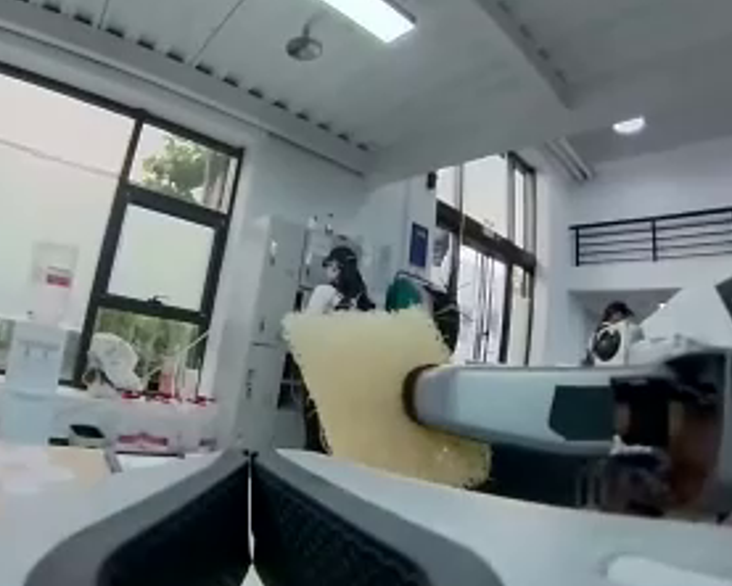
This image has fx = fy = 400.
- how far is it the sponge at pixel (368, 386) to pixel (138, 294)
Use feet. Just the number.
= 10.4
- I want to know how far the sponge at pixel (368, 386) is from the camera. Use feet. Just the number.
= 0.5
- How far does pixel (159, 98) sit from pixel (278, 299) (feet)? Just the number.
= 6.2
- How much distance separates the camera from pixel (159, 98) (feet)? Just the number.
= 8.7
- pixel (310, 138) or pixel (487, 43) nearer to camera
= pixel (487, 43)
